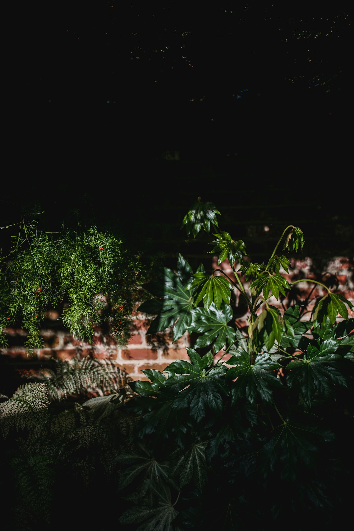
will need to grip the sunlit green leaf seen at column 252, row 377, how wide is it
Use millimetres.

Around 246 mm.

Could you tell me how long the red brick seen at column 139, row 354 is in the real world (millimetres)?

Around 230 mm.

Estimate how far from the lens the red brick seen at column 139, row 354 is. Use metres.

Around 1.956 m.

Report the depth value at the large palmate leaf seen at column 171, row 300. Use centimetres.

Around 147.0 cm.

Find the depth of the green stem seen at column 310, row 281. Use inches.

Around 50.1 in.

